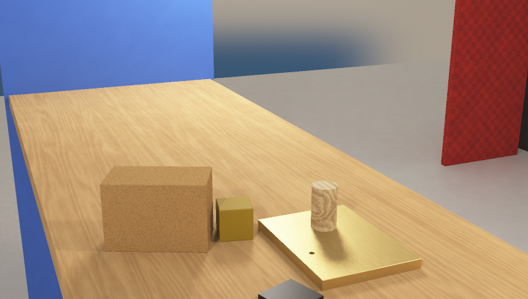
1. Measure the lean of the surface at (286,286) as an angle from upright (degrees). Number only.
90
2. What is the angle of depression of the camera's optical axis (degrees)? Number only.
18
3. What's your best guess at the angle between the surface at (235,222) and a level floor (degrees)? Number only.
90
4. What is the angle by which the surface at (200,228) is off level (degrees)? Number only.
90
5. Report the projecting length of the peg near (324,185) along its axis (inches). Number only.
2
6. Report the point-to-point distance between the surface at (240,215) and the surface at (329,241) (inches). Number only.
5
